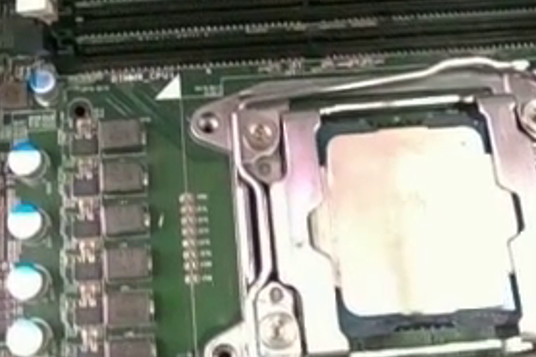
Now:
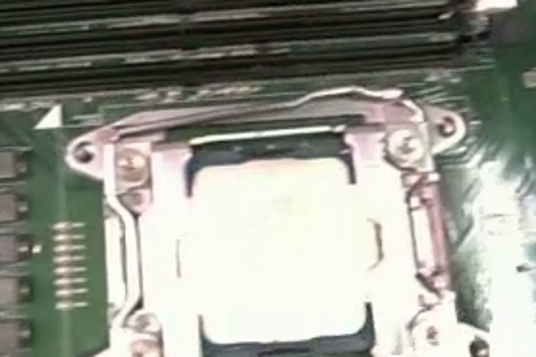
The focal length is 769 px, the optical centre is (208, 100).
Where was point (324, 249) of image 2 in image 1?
[463, 219]
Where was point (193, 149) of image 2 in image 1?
[322, 119]
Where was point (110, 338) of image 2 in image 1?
[243, 312]
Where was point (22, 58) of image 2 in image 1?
[141, 28]
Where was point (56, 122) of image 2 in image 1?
[176, 93]
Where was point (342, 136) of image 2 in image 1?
[473, 106]
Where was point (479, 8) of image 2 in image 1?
out of view
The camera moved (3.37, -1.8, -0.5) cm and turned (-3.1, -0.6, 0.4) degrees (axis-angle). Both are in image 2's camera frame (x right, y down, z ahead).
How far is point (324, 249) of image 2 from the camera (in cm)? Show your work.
In image 1: (463, 219)
Lens distortion: small
Without the rotation = (463, 219) rotated by (3.1, 0.6, -0.4) degrees = (471, 175)
Parallax in x = 471 - 324 = 147 px
Pixels from centre = 471 - 208 = 263 px
Depth = (focal length · move right - pixels from centre · move ahead) / parallax = (769 · 3.37 - 263 · (-0.5)) / 147 = (2591.53 - (-131.5)) / 147 = 2723.03 / 147 = 18.5 cm
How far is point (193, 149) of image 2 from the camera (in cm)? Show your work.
In image 1: (322, 119)
Lens distortion: small
Without the rotation = (322, 119) rotated by (3.1, 0.6, -0.4) degrees = (330, 77)
Parallax in x = 330 - 193 = 137 px
Pixels from centre = 330 - 208 = 122 px
Depth = (focal length · move right - pixels from centre · move ahead) / parallax = (769 · 3.37 - 122 · (-0.5)) / 137 = (2591.53 - (-61)) / 137 = 2652.53 / 137 = 19.4 cm
